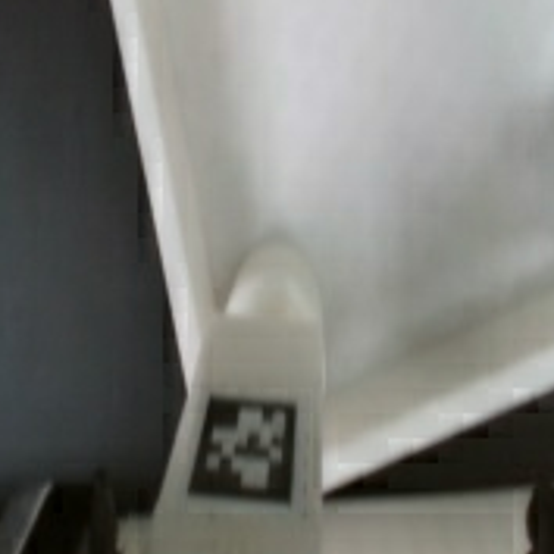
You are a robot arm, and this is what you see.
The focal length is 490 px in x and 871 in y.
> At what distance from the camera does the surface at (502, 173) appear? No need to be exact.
About 6in.
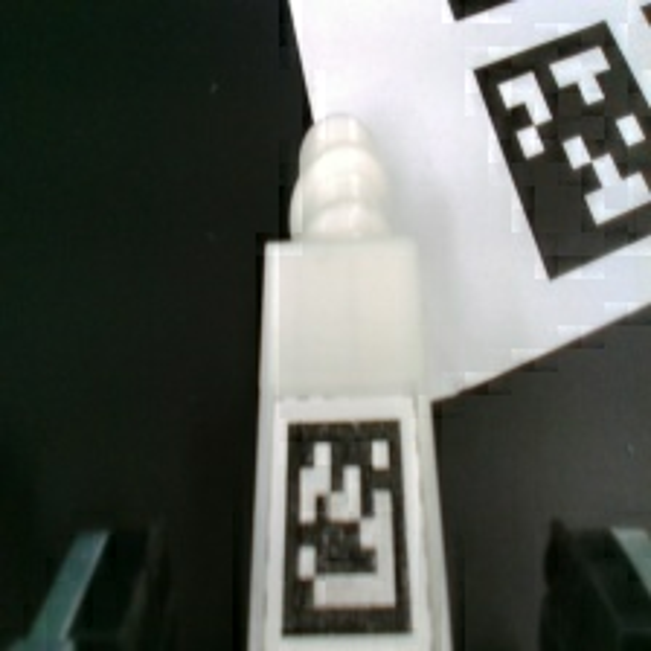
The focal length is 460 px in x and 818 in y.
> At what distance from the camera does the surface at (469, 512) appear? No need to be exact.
About 4in.
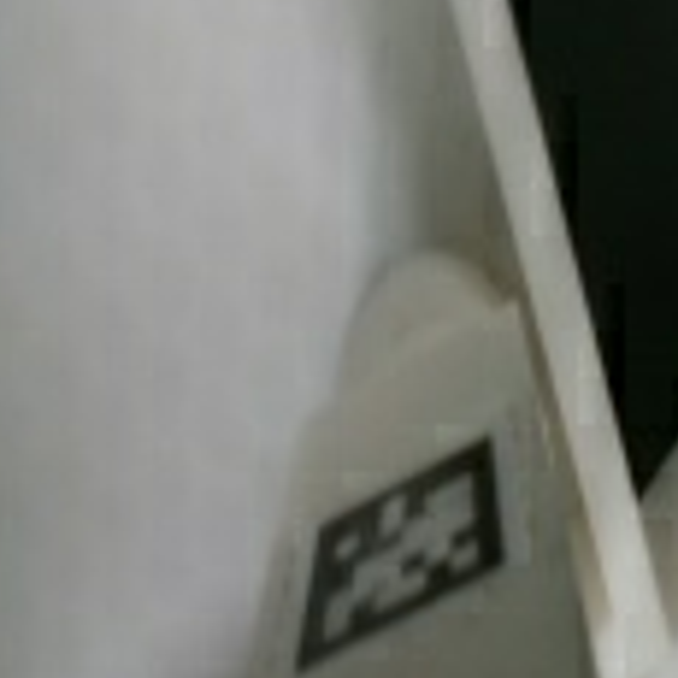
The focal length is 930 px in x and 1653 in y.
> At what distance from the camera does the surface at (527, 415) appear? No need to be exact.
About 4in.
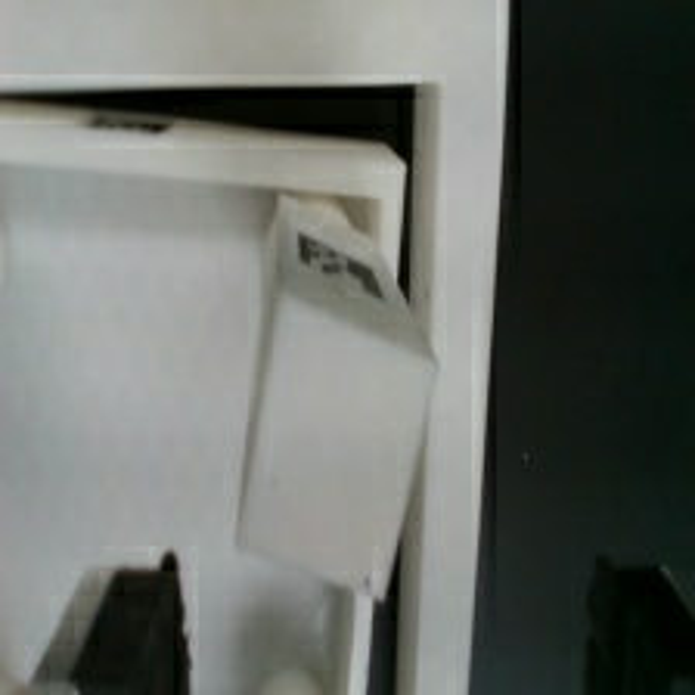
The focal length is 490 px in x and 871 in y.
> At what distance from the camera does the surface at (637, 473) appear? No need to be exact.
About 8in.
